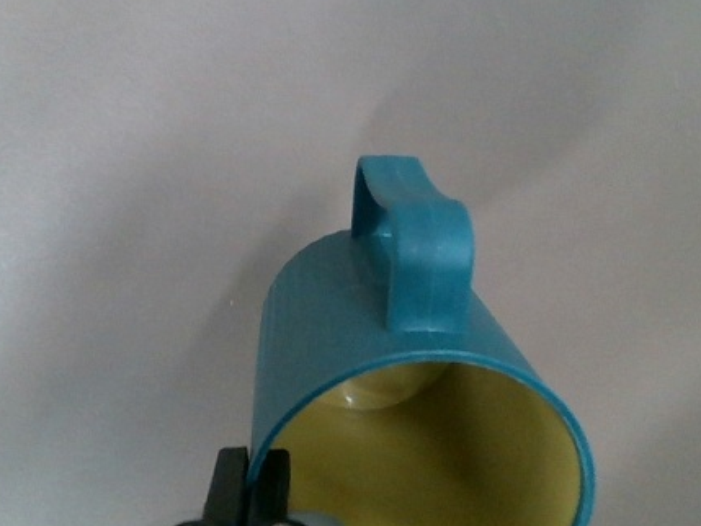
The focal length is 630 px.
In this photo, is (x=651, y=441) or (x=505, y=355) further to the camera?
(x=651, y=441)

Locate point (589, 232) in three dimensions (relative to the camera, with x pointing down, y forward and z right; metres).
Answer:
(-0.017, 0.354, 0.129)

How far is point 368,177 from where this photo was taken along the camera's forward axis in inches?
6.54

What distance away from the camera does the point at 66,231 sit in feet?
0.999

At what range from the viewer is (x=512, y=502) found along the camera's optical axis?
174mm

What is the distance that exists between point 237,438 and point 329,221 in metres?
0.142

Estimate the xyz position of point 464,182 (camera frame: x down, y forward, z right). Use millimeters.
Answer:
(-42, 333, 59)

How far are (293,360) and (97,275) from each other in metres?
0.208

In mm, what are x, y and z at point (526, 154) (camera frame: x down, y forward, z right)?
(-56, 332, 90)

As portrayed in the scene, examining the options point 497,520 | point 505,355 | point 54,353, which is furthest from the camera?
point 54,353

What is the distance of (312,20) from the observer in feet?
0.947

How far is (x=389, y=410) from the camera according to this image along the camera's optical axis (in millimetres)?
228

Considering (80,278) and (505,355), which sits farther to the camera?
(80,278)

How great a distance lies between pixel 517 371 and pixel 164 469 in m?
0.298

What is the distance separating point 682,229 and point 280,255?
0.724 feet

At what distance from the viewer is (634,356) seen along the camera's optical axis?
1.282ft

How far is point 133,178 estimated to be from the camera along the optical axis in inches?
11.83

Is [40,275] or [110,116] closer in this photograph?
[110,116]

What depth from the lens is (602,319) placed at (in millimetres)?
376

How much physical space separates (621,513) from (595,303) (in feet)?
0.551

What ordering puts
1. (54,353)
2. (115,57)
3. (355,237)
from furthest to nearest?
(54,353) → (115,57) → (355,237)

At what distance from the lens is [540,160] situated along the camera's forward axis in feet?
1.097

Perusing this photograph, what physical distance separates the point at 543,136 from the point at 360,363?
0.786 feet
